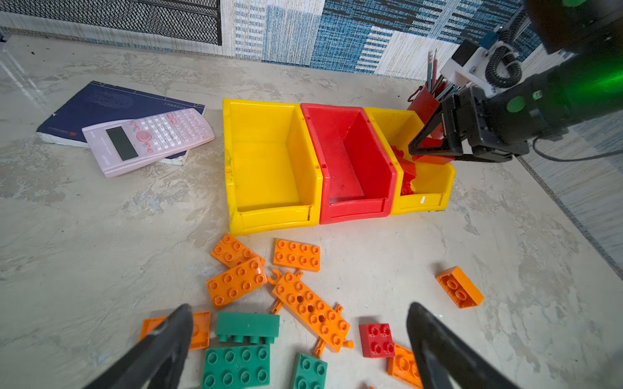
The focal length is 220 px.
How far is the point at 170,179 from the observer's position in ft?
1.047

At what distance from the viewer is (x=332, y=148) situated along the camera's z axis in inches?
16.97

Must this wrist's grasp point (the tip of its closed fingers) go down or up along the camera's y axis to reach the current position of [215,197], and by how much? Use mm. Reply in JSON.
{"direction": "up", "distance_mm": 38}

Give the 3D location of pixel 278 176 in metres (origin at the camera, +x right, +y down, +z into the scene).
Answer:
(-0.036, -0.017, 0.365)

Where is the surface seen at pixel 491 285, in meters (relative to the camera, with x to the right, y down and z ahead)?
(0.315, 0.150, 0.357)

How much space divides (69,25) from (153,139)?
0.358 meters

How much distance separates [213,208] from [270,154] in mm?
131

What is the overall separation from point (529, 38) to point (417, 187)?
605 mm

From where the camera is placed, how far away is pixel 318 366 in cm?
22.5

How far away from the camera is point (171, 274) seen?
25.7 centimetres

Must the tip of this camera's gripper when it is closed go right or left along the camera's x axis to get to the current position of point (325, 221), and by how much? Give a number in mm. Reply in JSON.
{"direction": "right", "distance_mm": 37}

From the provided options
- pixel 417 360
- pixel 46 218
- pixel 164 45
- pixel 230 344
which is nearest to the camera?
pixel 417 360

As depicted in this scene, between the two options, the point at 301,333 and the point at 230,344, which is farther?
the point at 301,333

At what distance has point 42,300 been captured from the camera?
0.714 ft

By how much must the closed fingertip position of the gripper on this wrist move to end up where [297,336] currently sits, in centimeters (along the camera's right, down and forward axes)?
(-0.2, 11.2, 16.1)

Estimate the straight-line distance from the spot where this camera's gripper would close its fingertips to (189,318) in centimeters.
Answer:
4.5

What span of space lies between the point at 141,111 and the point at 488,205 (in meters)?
0.689

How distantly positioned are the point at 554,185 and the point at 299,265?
73.1cm

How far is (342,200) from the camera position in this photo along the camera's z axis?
37.3cm

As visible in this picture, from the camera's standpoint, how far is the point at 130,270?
249mm

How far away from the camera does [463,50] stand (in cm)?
28.9

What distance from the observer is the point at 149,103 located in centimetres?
37.4

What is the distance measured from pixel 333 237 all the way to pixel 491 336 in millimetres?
259

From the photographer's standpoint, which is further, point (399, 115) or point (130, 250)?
point (399, 115)

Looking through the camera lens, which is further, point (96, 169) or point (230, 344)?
point (96, 169)

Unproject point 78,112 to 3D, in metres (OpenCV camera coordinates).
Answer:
(-0.331, -0.105, 0.325)

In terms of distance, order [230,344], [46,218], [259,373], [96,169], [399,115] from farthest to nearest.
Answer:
[399,115], [96,169], [46,218], [230,344], [259,373]
